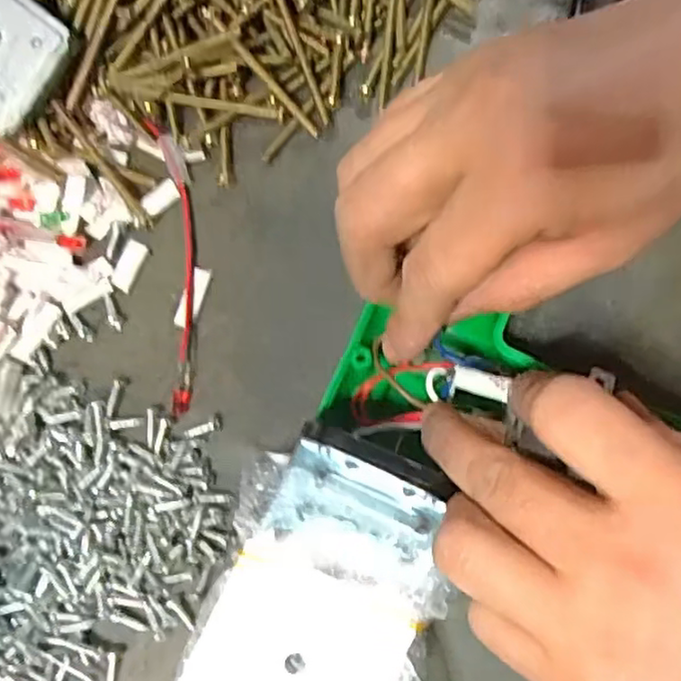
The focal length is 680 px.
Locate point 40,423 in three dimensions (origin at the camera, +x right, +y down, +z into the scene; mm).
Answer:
(-108, 32, 256)

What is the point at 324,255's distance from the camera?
26.7cm

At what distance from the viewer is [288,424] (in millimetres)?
250

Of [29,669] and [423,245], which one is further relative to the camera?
[29,669]

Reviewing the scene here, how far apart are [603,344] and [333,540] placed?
0.12 metres

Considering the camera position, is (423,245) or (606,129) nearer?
(606,129)

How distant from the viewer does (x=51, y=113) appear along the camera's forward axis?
28.1cm

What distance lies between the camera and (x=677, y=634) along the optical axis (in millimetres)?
138

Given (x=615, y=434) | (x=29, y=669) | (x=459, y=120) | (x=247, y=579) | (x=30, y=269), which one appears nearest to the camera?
(x=615, y=434)

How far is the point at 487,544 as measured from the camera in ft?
0.54

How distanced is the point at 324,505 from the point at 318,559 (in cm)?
1.7

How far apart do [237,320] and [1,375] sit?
8.5 centimetres

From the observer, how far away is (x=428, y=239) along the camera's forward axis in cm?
18.9

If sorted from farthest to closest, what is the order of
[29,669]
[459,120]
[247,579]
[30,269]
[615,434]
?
[30,269] > [29,669] > [247,579] > [459,120] > [615,434]

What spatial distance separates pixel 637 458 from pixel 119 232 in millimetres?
208

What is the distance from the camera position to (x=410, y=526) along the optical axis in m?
0.20

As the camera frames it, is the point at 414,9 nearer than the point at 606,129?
No

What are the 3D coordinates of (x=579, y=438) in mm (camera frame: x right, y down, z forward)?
(59, 24, 159)

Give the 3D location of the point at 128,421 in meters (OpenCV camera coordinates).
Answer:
(-0.076, 0.031, 0.254)

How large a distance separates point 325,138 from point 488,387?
125mm

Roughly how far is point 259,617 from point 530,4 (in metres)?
0.26

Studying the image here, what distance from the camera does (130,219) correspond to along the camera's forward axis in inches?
10.88

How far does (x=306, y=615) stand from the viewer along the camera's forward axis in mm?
202
